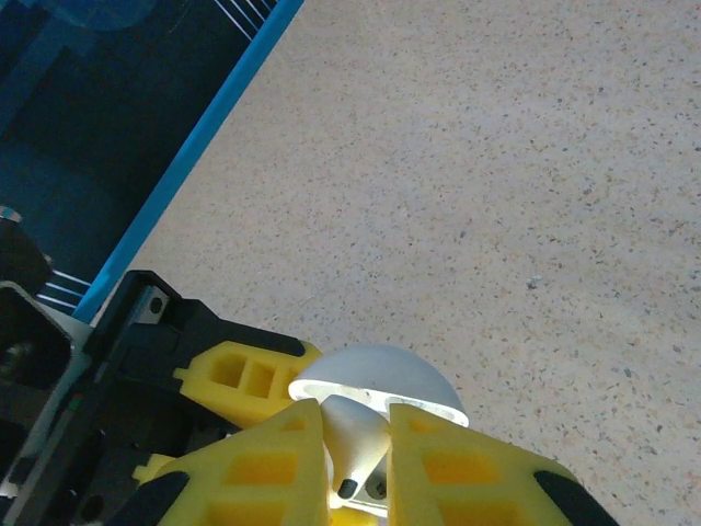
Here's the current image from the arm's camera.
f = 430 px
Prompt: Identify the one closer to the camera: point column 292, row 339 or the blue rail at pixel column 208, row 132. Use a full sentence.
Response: Checking point column 292, row 339 against the blue rail at pixel column 208, row 132, the one with less depth is point column 292, row 339.

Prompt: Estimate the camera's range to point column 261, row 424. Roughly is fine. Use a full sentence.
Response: The distance from the camera to point column 261, row 424 is 0.08 metres.

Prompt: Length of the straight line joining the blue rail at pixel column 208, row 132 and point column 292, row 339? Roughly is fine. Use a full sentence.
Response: The straight-line distance between the blue rail at pixel column 208, row 132 and point column 292, row 339 is 0.54 metres.

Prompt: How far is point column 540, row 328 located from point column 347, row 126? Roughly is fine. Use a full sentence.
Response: The distance from point column 540, row 328 to point column 347, row 126 is 0.28 metres.

